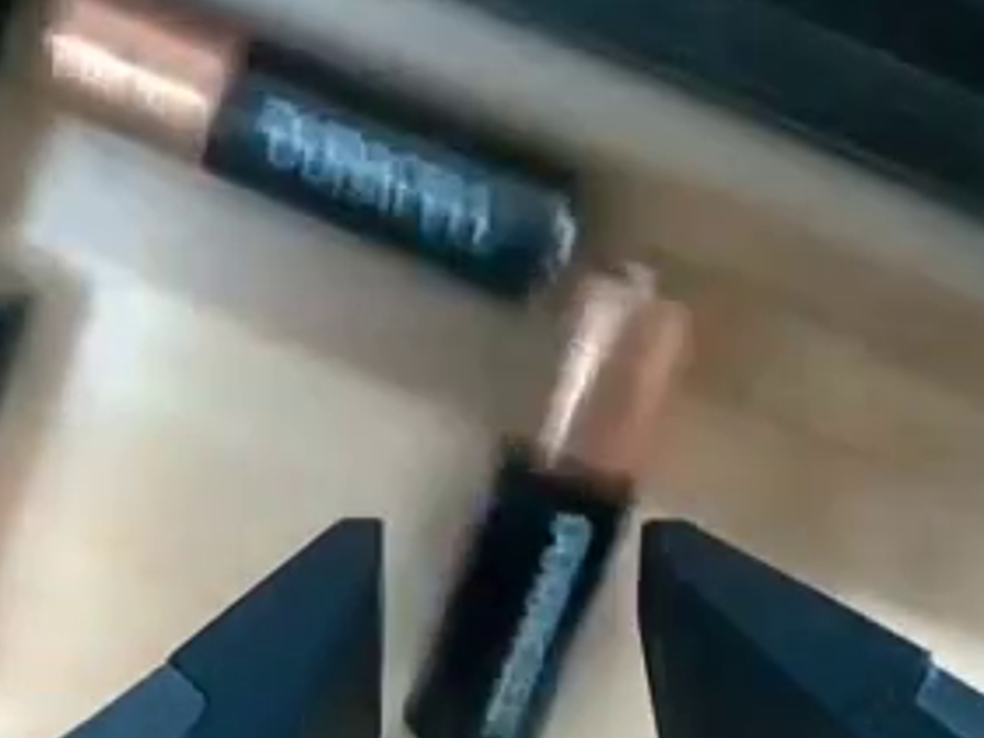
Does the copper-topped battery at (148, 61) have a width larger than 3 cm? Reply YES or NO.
NO
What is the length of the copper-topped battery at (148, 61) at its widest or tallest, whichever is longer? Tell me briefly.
The longest measurement of the copper-topped battery at (148, 61) is around 1.8 cm.
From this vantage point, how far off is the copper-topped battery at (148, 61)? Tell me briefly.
The copper-topped battery at (148, 61) lies at roughly 10.4 cm from the camera.
